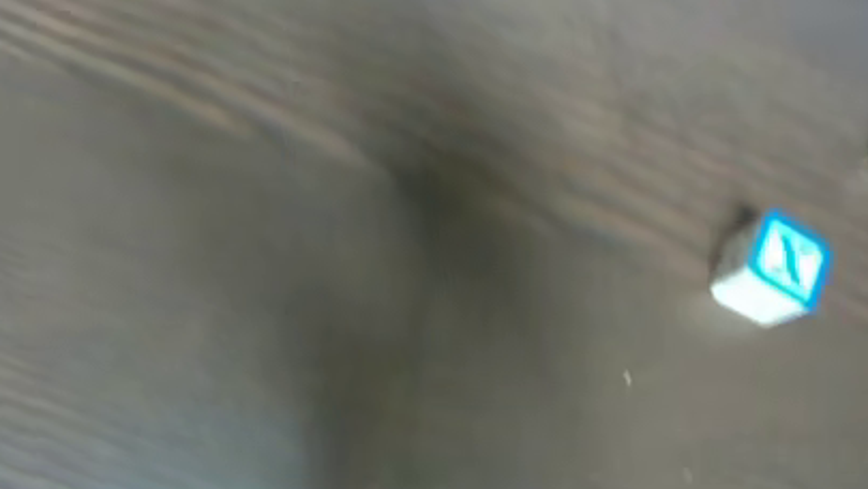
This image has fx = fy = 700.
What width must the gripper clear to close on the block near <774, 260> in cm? 4.3
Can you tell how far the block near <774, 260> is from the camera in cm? 27.6
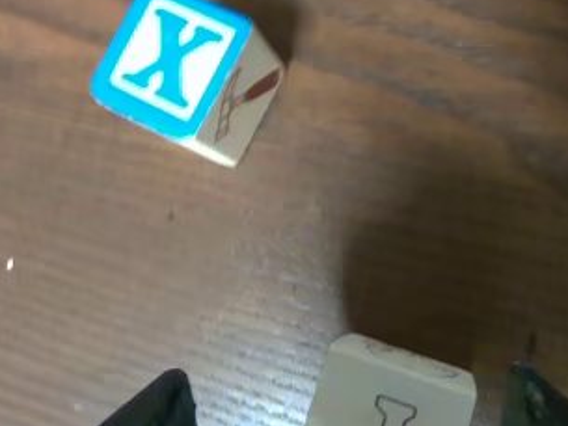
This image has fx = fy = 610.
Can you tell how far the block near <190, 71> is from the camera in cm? 13.3
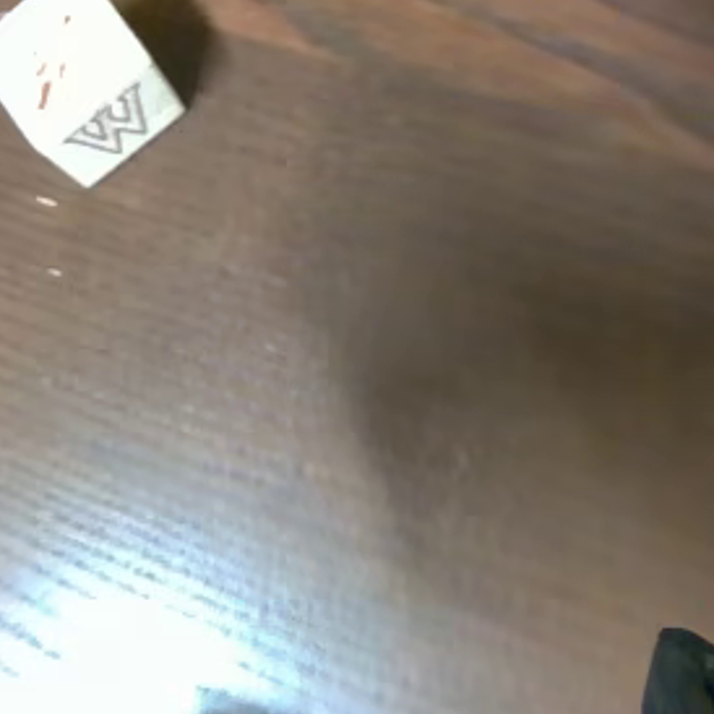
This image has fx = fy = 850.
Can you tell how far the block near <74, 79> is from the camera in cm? 17.6
